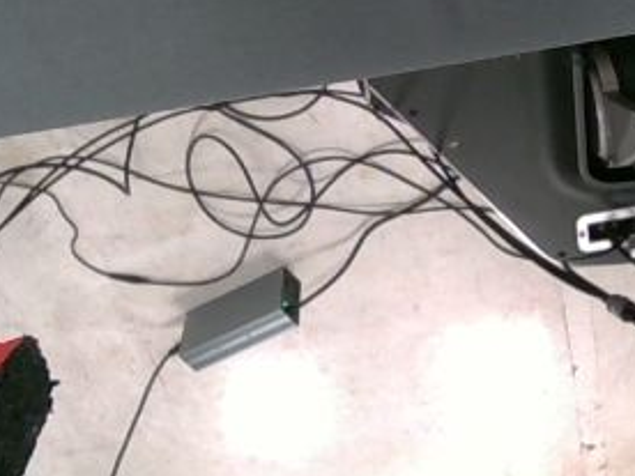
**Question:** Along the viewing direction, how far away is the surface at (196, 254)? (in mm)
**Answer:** 1337 millimetres

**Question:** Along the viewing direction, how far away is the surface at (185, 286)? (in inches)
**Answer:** 54.3 inches

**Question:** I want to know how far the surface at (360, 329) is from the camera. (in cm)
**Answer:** 138.5 centimetres

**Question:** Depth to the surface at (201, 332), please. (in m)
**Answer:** 1.364 metres

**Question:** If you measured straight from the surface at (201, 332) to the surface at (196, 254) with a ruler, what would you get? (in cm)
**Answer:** 11.9 centimetres

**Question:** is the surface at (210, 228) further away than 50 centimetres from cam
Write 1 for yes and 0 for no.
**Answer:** 1

